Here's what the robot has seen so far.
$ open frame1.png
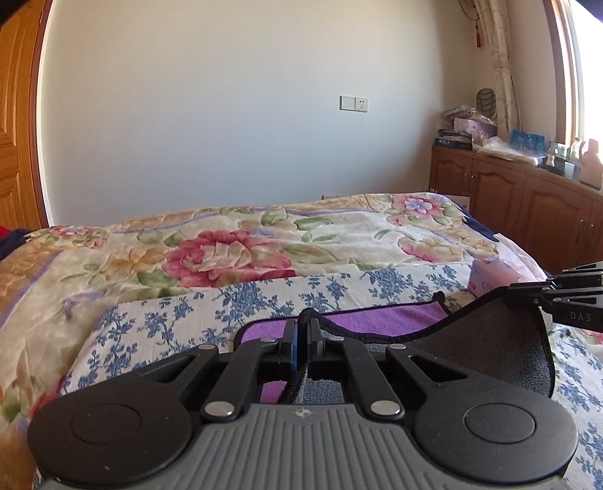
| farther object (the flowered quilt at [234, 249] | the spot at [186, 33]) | the spot at [186, 33] |
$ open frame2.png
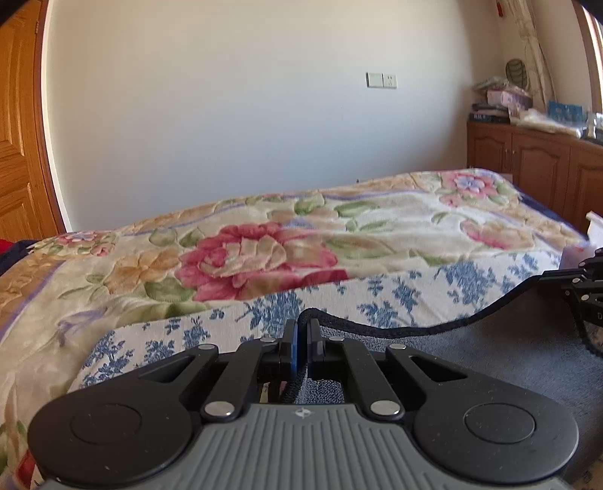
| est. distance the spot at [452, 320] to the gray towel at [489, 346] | 56 mm |
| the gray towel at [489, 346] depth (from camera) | 192 mm |
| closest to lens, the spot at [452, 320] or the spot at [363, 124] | the spot at [452, 320] |
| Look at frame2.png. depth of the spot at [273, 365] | 92 mm |
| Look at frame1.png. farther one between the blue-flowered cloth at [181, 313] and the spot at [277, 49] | the spot at [277, 49] |
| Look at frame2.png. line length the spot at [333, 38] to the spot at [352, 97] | 354 mm |
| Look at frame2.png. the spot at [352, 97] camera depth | 1267 mm |
